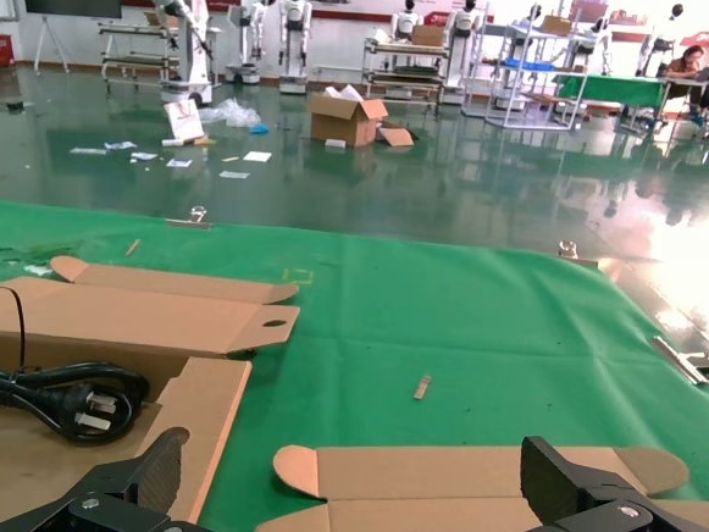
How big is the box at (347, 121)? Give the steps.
True span ≈ 56.8 cm
Opposite edges: (311, 118), (377, 124)
Span in pixels = √((377 - 311)² + (124 - 118)²) = 66 px
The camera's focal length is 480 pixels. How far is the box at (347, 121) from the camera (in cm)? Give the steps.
Depth = focal length · true span / span in pixels = 480 · 56.8 / 66 = 413.1 cm
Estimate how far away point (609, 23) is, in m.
4.965
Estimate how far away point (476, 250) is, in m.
0.729
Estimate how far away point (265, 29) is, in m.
5.672
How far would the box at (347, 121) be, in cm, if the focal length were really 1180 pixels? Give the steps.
Depth = focal length · true span / span in pixels = 1180 · 56.8 / 66 = 1015.5 cm
